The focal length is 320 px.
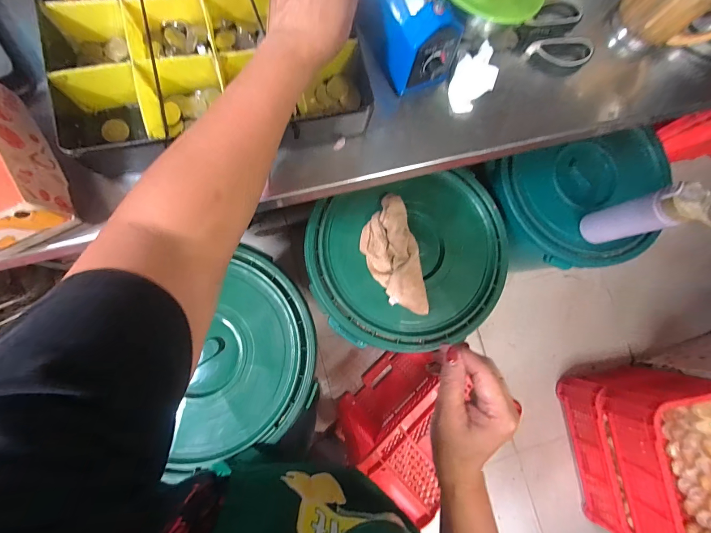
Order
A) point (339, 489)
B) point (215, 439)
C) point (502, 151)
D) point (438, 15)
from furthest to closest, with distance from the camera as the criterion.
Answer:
point (215, 439)
point (502, 151)
point (438, 15)
point (339, 489)

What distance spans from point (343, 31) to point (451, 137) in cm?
18.9

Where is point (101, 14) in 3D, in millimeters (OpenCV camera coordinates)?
(-270, -269, 343)

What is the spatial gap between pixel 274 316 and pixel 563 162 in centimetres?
76.2

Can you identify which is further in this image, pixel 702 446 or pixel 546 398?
pixel 546 398

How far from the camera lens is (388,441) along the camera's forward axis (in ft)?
2.14

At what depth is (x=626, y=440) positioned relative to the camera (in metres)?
0.97

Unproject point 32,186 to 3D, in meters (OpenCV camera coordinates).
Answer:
(-0.278, -0.069, 0.278)

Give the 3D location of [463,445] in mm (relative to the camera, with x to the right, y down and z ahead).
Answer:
(90, 150, 270)

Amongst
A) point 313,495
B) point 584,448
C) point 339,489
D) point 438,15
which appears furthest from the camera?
point 584,448

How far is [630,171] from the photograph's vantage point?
0.78m

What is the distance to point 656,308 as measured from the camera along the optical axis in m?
1.21

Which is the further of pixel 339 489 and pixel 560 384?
pixel 560 384

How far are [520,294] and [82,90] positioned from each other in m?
1.30

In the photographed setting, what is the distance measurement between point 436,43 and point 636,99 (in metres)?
0.42

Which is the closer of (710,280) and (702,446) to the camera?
(702,446)

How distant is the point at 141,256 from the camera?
0.20 metres

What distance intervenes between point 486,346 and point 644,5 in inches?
40.20

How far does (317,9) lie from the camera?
0.964 ft

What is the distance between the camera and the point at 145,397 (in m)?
0.17

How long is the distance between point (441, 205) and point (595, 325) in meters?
0.98

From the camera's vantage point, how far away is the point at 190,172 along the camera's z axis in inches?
8.93

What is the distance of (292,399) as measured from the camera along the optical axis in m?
0.62
